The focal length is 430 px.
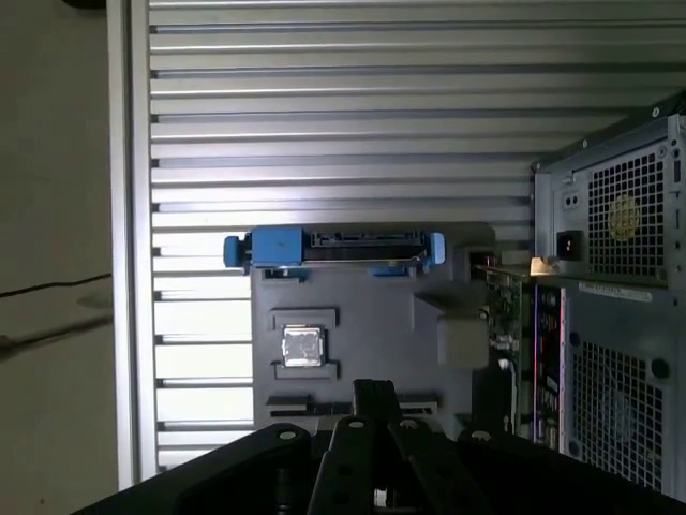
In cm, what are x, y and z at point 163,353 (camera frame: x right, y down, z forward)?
(-16.2, 8.2, 37.8)

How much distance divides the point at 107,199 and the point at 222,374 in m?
0.99

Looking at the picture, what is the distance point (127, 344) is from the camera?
0.37 m

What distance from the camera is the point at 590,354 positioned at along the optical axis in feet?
0.96

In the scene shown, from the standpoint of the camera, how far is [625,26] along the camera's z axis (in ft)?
1.23

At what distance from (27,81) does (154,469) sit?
1.26 metres

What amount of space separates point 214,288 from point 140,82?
19.5 cm

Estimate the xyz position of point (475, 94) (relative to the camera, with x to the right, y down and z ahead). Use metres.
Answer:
(0.118, -0.150, 0.377)

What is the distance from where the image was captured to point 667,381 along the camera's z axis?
221 millimetres

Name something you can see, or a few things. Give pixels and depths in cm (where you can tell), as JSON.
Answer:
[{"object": "square processor chip", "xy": [302, 348], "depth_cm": 35.9}, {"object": "upright green card", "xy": [525, 323]}]

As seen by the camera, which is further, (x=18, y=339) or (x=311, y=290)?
(x=18, y=339)

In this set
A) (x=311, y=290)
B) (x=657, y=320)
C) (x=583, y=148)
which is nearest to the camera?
(x=657, y=320)

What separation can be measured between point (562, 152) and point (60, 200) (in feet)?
4.16

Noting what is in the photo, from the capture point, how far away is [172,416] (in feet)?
1.24

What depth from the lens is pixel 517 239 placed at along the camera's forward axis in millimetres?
379

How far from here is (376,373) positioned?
371mm

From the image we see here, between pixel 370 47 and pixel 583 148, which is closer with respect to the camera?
pixel 583 148

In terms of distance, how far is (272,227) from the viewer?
0.721ft
